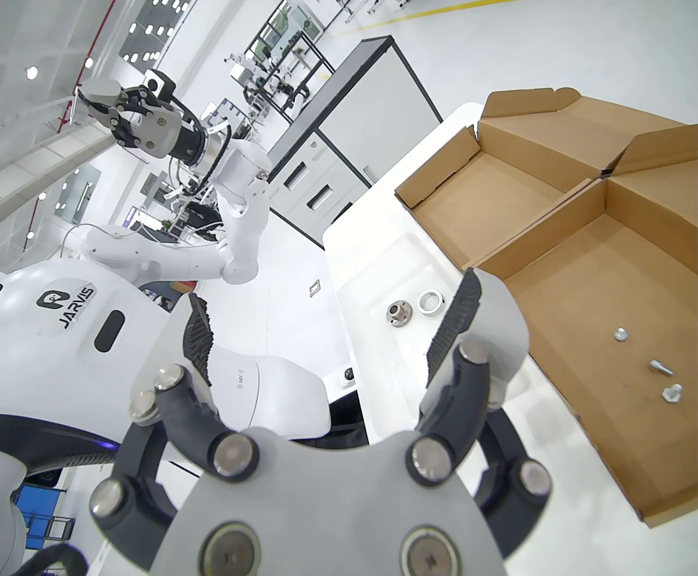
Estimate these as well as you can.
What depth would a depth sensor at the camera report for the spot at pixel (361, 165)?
About 104.1cm.
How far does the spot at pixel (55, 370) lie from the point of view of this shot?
About 29.4cm.
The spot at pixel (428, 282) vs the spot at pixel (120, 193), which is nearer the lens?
The spot at pixel (428, 282).
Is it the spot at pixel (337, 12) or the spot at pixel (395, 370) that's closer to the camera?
The spot at pixel (395, 370).
